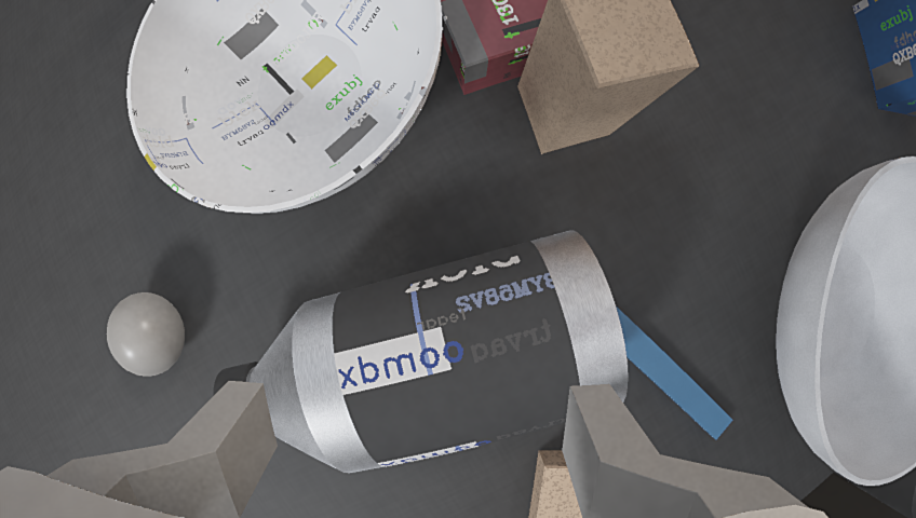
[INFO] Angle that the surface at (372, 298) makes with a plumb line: 29°
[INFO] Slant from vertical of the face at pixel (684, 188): 90°
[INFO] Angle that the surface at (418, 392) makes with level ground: 1°
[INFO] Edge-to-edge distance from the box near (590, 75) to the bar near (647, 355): 6.7 centimeters
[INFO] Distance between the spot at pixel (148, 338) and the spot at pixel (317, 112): 11.7 centimeters
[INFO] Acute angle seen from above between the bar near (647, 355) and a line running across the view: 41°
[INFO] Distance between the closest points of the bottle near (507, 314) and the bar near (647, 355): 0.6 centimeters
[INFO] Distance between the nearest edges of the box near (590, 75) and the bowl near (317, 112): 3.0 centimeters
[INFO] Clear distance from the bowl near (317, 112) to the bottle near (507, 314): 3.2 centimeters
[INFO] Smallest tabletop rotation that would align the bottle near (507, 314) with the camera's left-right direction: 15°
